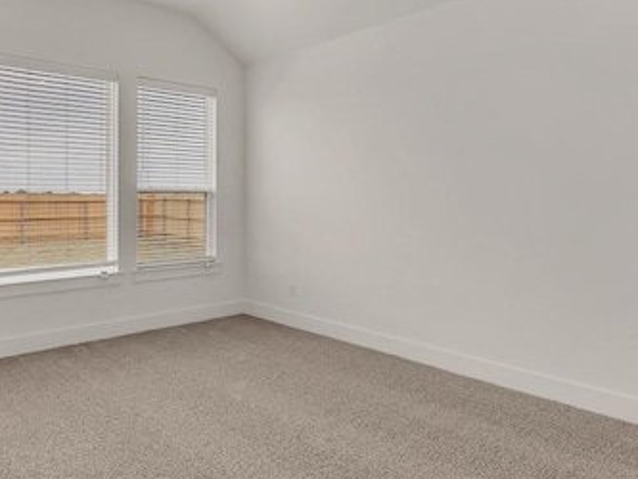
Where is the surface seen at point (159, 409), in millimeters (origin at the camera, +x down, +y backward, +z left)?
(983, -3235, 939)

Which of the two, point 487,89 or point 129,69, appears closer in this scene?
point 487,89

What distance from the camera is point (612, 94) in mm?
3335

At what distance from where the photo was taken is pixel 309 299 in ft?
16.9

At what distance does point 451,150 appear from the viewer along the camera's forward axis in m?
4.09

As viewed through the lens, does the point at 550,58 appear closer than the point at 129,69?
Yes

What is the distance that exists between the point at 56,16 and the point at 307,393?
341 cm

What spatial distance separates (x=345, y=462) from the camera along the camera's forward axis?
271cm

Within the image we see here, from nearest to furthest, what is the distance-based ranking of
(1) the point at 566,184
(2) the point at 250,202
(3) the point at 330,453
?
(3) the point at 330,453, (1) the point at 566,184, (2) the point at 250,202

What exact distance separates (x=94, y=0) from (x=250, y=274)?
292 centimetres

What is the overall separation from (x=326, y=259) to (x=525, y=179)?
1.85 meters

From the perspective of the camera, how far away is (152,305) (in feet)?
16.3

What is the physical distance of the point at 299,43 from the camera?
4.92m

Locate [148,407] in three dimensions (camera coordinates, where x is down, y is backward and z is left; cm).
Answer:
(98, -326, 101)

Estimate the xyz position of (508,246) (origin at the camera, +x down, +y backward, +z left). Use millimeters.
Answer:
(34, -3831, -1214)

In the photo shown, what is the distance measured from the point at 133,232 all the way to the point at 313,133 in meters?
1.82

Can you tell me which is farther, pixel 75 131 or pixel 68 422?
pixel 75 131

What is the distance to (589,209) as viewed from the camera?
3472 mm

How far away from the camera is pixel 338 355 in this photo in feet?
14.5

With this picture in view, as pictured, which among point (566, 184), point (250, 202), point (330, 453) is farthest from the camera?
point (250, 202)

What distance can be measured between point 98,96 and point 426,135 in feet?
8.80

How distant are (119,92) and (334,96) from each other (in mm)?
1842

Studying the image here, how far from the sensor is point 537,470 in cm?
274
